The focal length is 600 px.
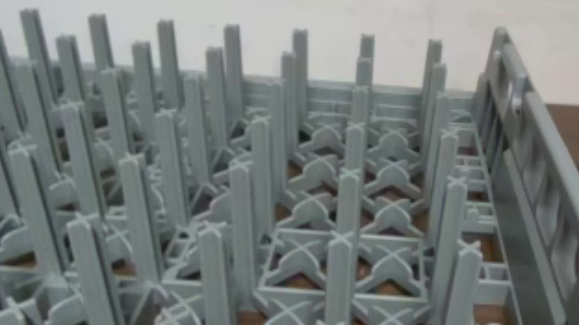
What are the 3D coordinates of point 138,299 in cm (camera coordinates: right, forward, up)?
(-7.9, 33.0, -7.3)

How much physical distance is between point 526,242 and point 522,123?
0.09m

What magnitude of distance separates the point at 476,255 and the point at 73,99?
1.211 feet

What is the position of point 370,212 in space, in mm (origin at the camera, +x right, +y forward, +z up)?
(56, 408, -34)

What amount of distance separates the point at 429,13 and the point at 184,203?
316 mm

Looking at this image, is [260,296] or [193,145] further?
[193,145]

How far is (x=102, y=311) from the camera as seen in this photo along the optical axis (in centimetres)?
28.3

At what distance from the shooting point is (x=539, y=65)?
22.88 inches

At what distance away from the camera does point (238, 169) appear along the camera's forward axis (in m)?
0.30

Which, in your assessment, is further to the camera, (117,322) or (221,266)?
(117,322)

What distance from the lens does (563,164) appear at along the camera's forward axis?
0.29 metres

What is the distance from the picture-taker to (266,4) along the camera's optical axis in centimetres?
58.1

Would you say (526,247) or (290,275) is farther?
(290,275)

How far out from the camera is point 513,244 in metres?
0.35

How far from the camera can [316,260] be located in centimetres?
35.1

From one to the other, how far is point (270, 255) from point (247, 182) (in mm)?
74

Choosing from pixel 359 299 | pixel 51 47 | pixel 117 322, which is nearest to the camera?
pixel 117 322

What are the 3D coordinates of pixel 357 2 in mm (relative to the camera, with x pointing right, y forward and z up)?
(65, 572, 149)

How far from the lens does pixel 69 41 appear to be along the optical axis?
1.583ft

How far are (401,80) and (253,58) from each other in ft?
0.48

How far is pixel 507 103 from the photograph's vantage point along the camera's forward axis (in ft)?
1.36

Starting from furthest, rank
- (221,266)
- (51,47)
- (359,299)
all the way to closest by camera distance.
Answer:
(51,47) > (359,299) > (221,266)

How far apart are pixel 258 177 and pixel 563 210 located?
0.17m
